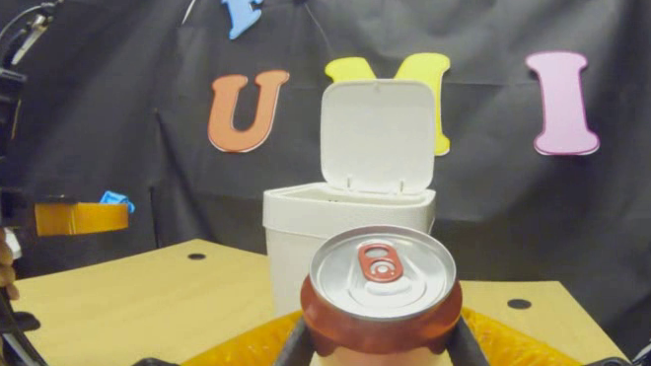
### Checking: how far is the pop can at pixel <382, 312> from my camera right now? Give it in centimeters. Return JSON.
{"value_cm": 9.9}

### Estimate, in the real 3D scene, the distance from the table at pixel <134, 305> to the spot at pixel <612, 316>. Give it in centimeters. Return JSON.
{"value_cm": 117.3}

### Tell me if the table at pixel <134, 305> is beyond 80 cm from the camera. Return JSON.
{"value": false}

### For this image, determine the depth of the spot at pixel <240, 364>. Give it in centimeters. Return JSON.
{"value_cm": 9.0}

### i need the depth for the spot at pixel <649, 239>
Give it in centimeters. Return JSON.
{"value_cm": 45.6}

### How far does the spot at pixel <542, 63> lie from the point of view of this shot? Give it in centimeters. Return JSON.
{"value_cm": 59.1}

